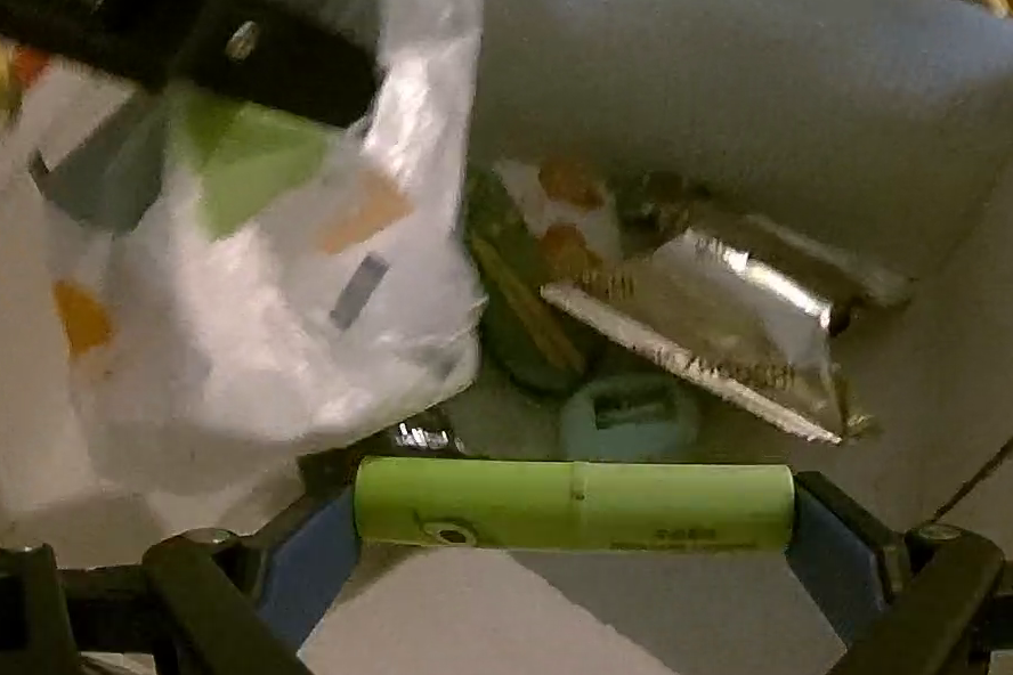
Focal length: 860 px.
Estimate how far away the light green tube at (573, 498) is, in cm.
13.5
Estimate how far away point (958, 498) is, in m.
0.21
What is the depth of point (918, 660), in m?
0.07
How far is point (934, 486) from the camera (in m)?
0.23
